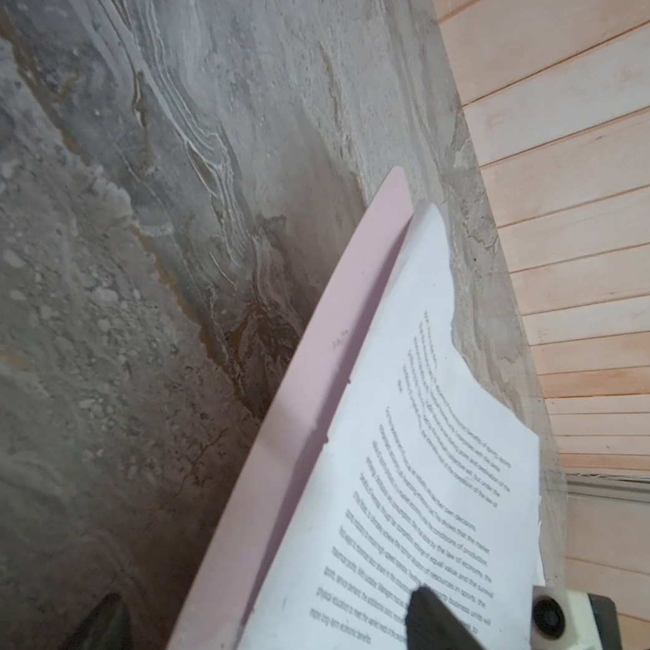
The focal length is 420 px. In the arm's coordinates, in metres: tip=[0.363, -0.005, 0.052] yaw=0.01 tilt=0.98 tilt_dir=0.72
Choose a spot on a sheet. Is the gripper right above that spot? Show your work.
Sheet: at (412, 482)
Where the gripper would land: (156, 575)
Error right in the picture ≈ 0.105 m
Error up in the picture ≈ 0.017 m
Picture right, in the arm's axes = (cos(yaw), sin(yaw)) = (cos(0.01), sin(0.01)) = (1.000, 0.010)
Picture up, in the arm's axes = (-sin(yaw), cos(yaw)) = (-0.010, 1.000)
Move = error right × picture right + error up × picture up = 0.105 × (1.000, 0.010) + 0.017 × (-0.010, 1.000) = (0.105, 0.018) m
New position = tip + move = (0.363, -0.005) + (0.105, 0.018) = (0.468, 0.013) m
Distance to move = √(0.105² + 0.018²) = 0.107 m
Lined up (within 0.02 m)? 0.107 ≥ 0.02, so no
